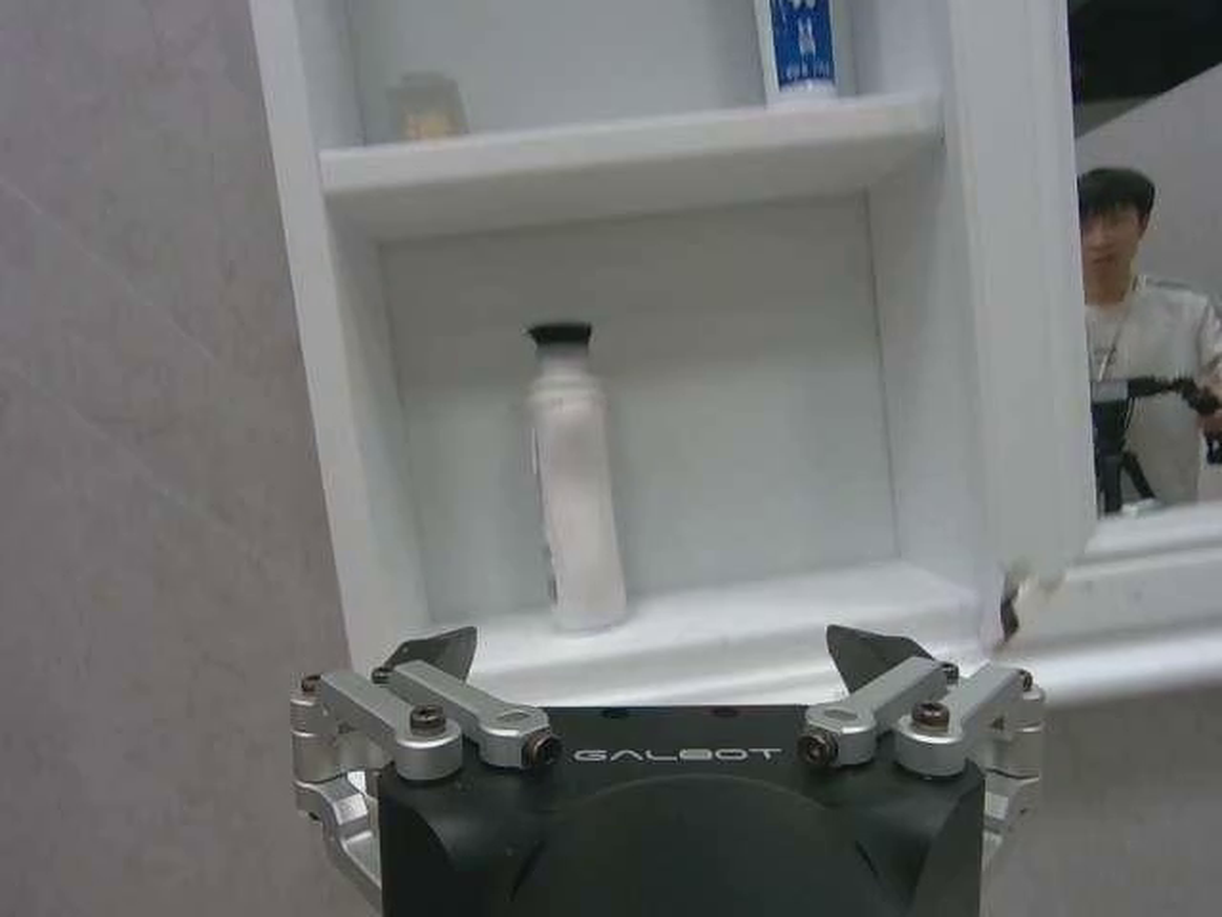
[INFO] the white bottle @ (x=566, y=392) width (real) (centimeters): 3.4
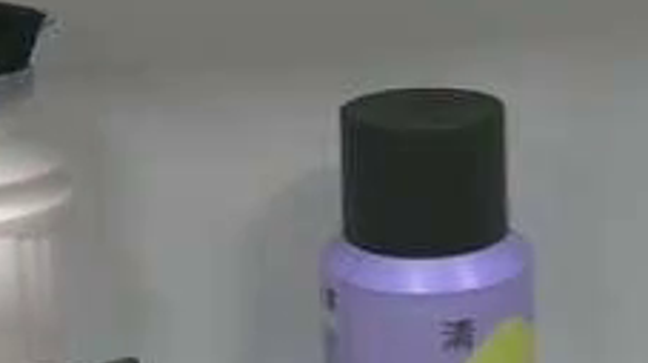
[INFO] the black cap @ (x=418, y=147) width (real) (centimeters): 3.1
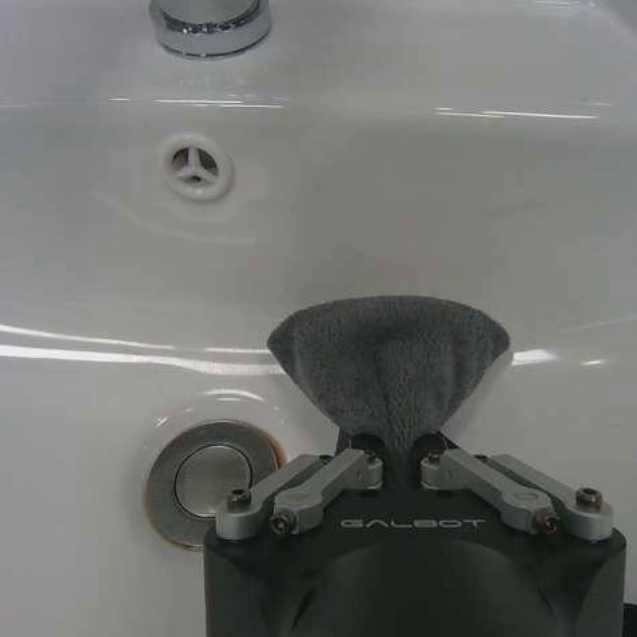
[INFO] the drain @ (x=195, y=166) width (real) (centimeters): 2.8
